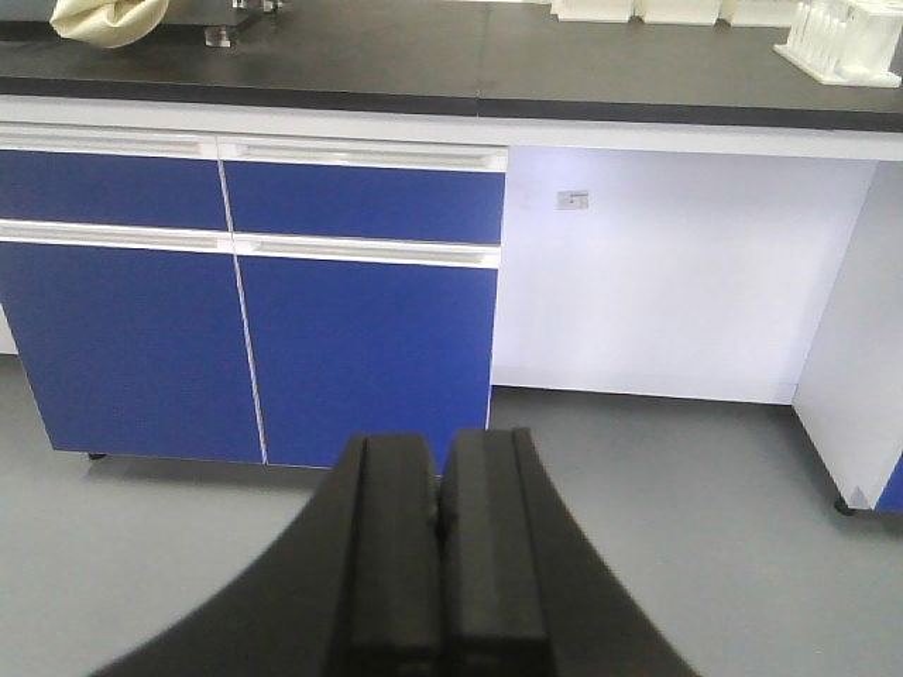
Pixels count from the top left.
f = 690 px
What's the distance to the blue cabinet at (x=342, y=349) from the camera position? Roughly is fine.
~1097 mm
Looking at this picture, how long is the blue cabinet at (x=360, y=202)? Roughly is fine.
~379 mm
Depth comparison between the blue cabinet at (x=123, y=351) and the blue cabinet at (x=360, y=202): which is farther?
the blue cabinet at (x=123, y=351)
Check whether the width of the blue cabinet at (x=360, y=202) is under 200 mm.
yes
